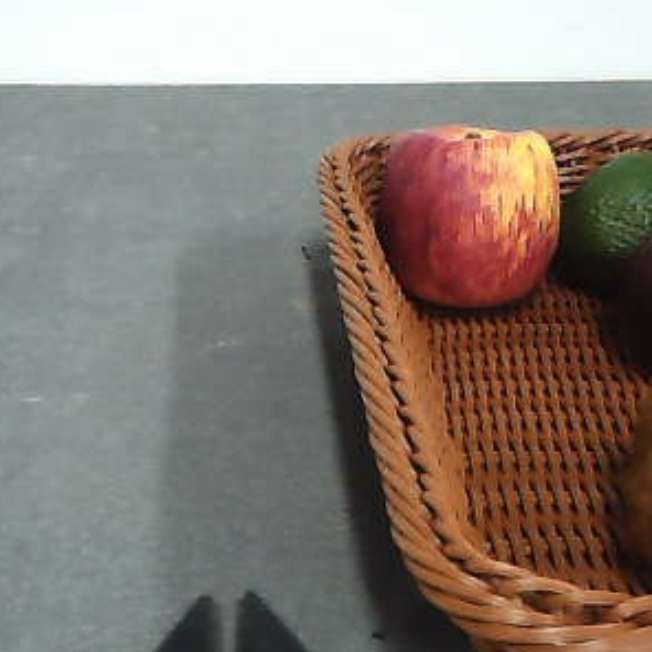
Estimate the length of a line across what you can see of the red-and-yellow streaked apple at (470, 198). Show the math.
True size ≈ 6.7 cm
Opposite edges: (470, 128), (470, 307)
Apparent size = 307 - 128 = 179 px
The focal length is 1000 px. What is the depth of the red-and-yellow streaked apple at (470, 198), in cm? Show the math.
Distance = focal length × true size / apparent size = 1000 × 6.7 / 179 = 37.4 cm
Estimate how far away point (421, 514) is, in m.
0.225
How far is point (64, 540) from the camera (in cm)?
30.7
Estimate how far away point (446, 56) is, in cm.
69.8
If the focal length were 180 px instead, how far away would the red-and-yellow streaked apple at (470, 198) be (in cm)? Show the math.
Distance = focal length × true size / apparent size = 180 × 6.7 / 179 = 6.7 cm
